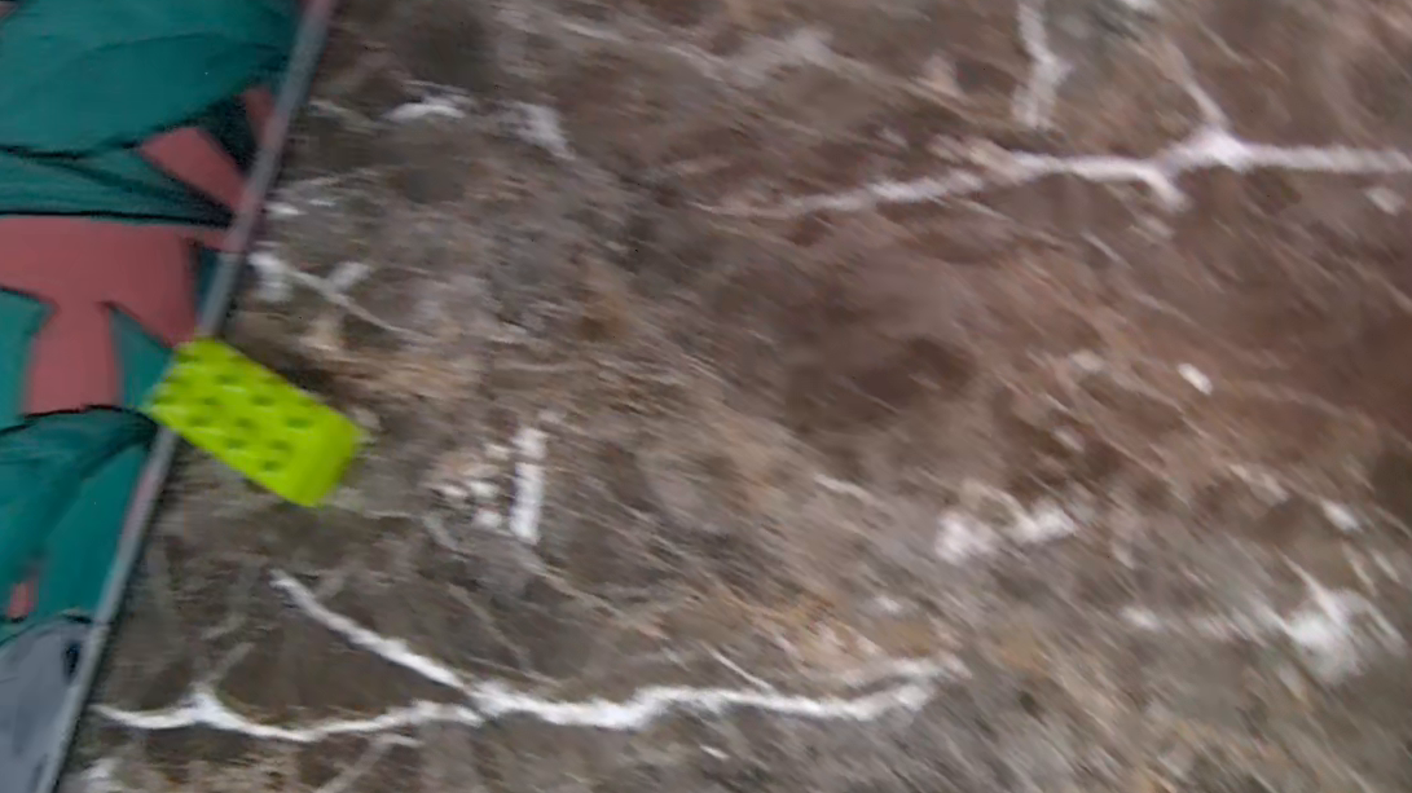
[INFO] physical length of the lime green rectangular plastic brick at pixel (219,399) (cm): 7.0
